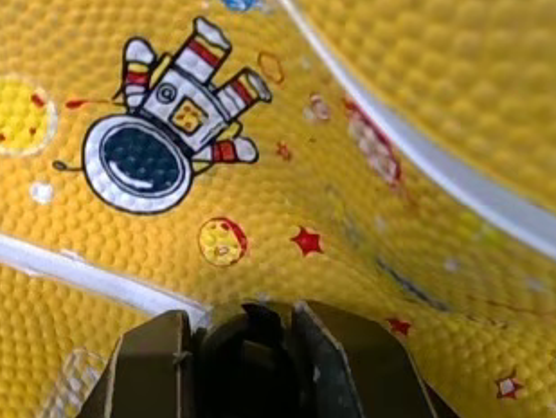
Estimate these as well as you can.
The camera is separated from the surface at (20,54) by 4 inches.
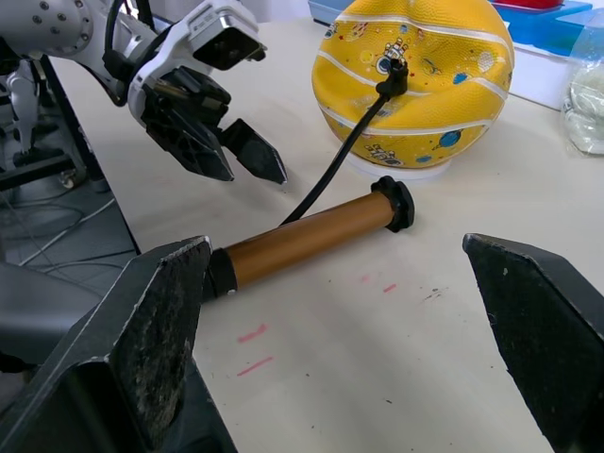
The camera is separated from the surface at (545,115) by 18 inches.
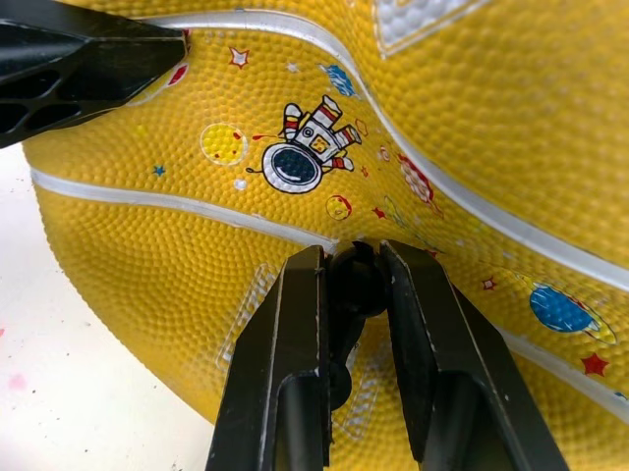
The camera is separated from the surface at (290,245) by 4 inches.
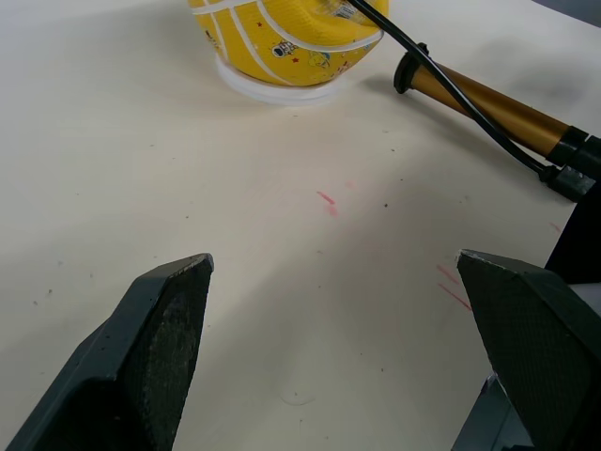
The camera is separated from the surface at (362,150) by 11 inches.
